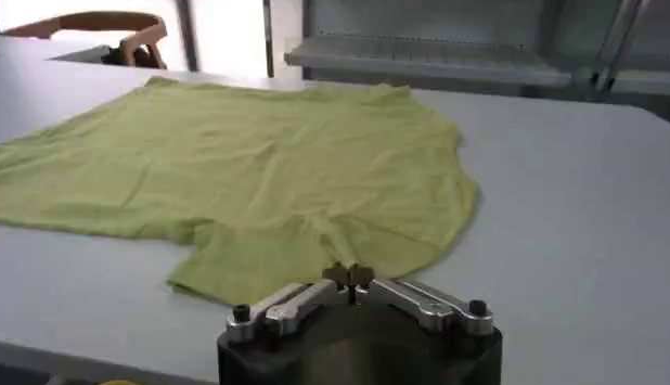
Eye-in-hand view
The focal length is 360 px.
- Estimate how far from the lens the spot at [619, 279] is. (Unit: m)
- I'd estimate 0.271 metres.
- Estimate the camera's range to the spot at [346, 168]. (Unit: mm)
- I'd estimate 395 millimetres.
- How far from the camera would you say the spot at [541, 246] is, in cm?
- 30.1 centimetres, roughly.
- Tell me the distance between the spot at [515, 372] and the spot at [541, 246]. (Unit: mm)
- ~133 millimetres
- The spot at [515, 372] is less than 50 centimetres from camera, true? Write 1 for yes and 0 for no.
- 1
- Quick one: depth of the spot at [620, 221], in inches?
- Close to 13.1 inches.
